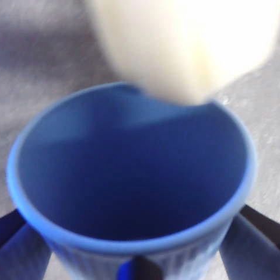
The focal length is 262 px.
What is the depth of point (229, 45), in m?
0.119
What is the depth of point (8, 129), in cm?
15.2
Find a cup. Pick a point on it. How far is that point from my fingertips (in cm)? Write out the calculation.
Where the fingertips would meet: at (135, 189), depth ~ 13.4 cm
Cup: at (131, 181), depth ~ 13.8 cm
Ahead = object depth - fingertip depth = 13.8 - 13.4 = 0.4 cm
Right of the fingertips ~ -0.2 cm
Down from the fingertips ~ -0.4 cm
Straight-line distance = sqrt(ahead**2 + right**2 + down**2) = sqrt(0.4**2 + (-0.2)**2 + (-0.4)**2) = 0.6 cm
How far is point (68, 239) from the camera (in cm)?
6.2
